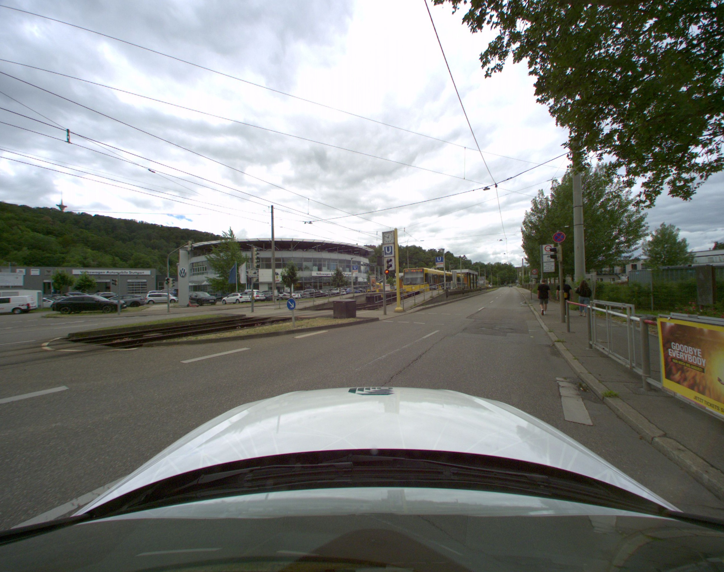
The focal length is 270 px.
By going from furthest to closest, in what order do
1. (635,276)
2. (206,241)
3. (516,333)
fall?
(206,241) → (635,276) → (516,333)

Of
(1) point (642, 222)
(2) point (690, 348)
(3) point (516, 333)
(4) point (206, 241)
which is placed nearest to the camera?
(2) point (690, 348)

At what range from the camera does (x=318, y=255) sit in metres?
64.5

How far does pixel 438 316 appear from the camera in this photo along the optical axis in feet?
43.6

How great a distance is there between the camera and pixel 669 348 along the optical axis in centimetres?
318

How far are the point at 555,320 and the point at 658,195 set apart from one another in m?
9.05

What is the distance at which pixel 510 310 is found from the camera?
16.8 metres

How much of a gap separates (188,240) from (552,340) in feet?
84.4

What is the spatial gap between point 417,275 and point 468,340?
21648mm

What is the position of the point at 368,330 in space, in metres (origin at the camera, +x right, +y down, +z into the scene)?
(0.04, 1.51, 8.98)

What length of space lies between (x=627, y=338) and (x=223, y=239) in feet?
193

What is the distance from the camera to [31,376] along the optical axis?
14.9ft

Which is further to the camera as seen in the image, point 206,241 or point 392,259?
point 206,241

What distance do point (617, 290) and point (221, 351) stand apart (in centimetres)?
1827

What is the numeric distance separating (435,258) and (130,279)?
239 feet

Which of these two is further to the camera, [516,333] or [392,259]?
[392,259]

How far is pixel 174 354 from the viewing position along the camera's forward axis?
592 cm

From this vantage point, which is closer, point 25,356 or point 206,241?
point 25,356

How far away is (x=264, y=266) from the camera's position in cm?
6280

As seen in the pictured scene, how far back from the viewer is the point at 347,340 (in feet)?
23.9

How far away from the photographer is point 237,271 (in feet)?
189

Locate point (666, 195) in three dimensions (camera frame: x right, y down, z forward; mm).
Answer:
(14474, -4243, 13074)

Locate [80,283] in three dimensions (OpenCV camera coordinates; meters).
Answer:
(-54.75, -0.07, 51.71)
